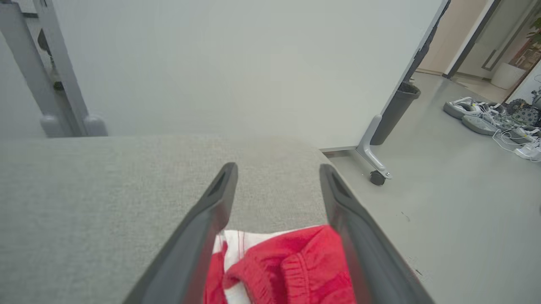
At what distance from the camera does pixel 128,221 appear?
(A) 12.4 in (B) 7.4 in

B

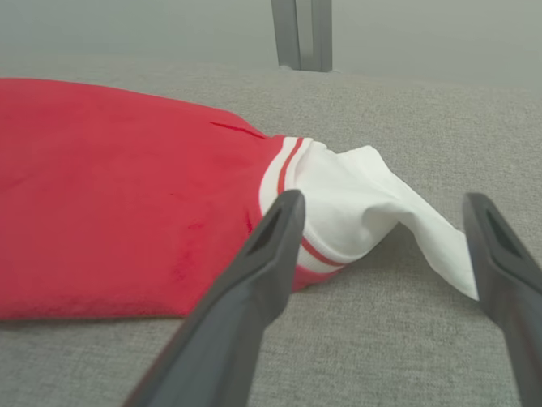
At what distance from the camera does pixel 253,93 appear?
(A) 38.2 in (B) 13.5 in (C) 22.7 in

B

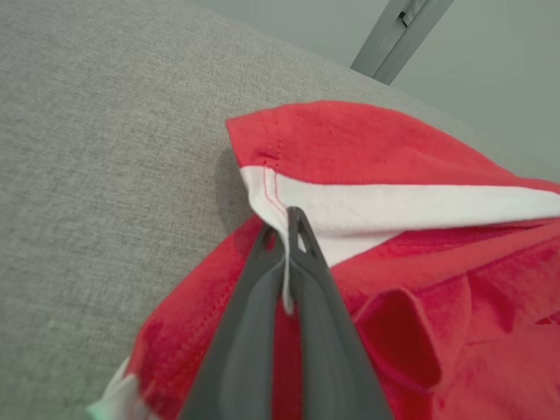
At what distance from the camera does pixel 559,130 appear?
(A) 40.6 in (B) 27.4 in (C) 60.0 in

B

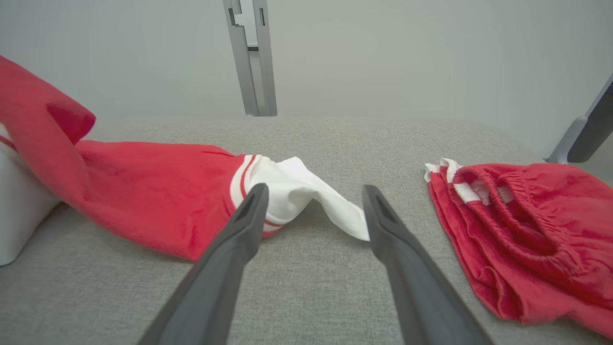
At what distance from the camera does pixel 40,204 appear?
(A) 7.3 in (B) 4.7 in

A

